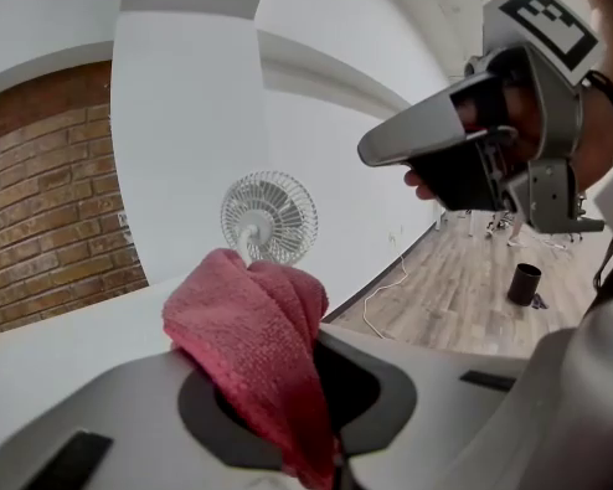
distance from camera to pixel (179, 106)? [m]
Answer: 0.310 meters
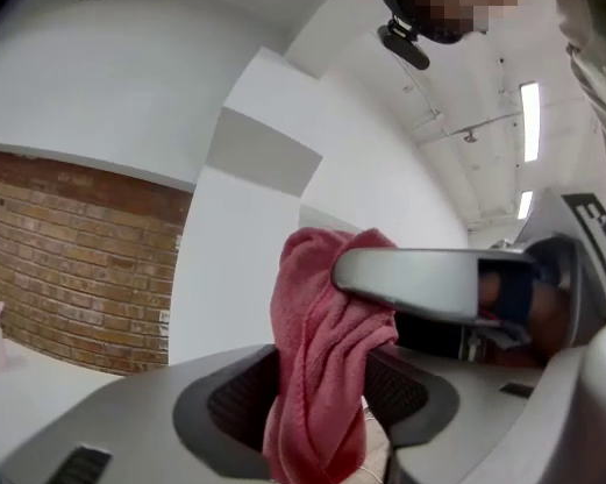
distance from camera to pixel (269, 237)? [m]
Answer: 0.657 meters
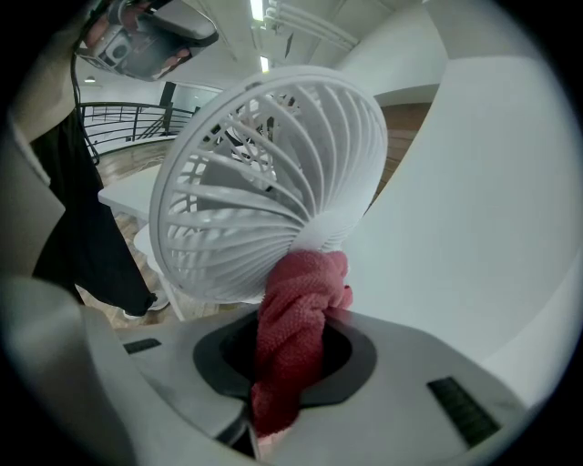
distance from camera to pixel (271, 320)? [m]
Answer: 0.070 meters
